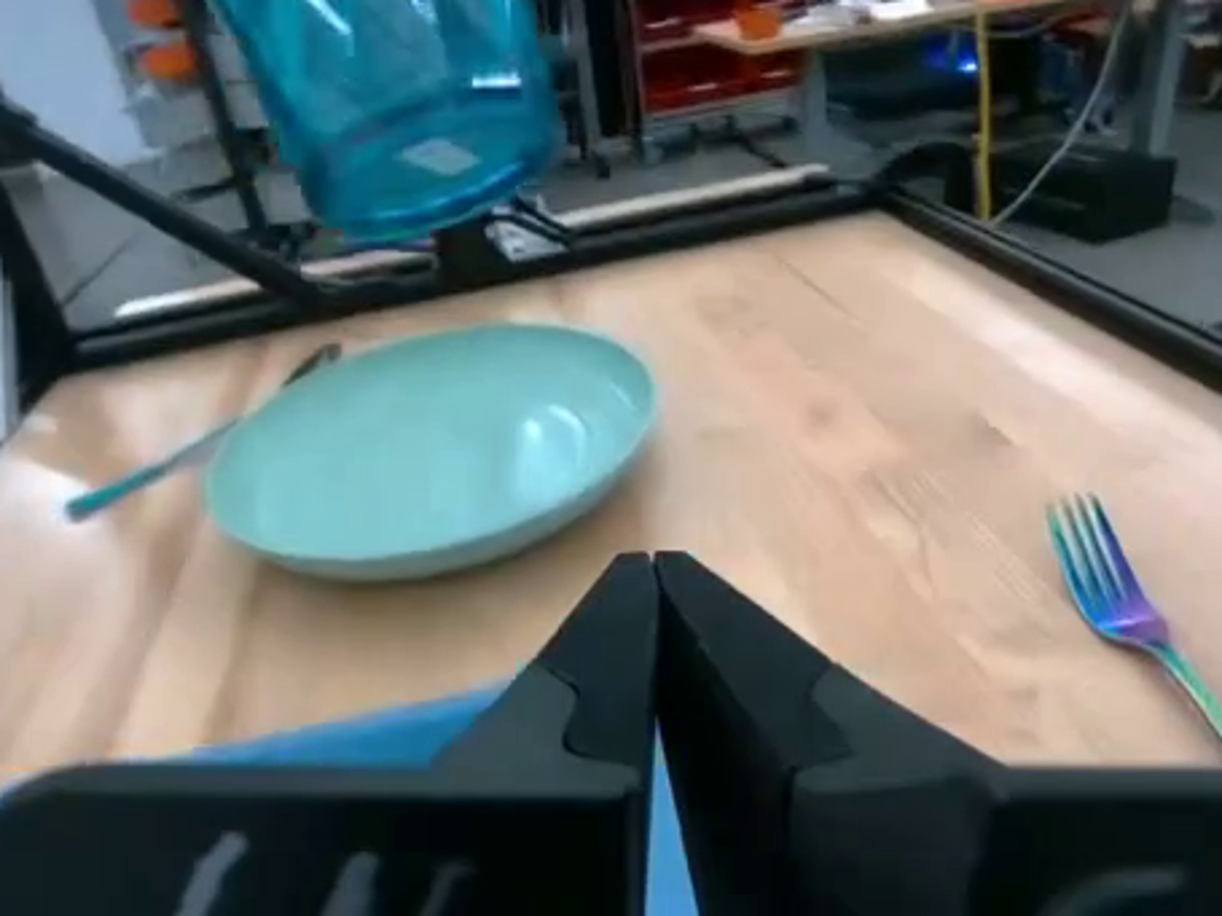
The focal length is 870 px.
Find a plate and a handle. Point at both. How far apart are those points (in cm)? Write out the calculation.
Plate: pixel (455, 441), depth ≈ 50.8 cm
Handle: pixel (1164, 651), depth ≈ 29.6 cm
Difference in the image plane ≈ 27.9 cm
Depth difference = 50.8 - 29.6 = 21.2 cm
Straight-line distance = sqrt(difference in the image plane^2 + depth difference^2) = sqrt(27.9^2 + 21.2^2) = 35.0 cm
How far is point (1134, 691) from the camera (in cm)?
28.5
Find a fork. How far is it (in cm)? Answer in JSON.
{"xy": [1115, 608], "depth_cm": 31.6}
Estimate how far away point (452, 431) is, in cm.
51.7
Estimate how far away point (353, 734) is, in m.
0.299
